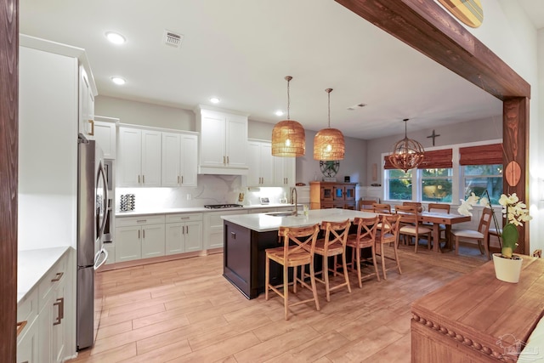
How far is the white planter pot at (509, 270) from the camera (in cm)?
151.5
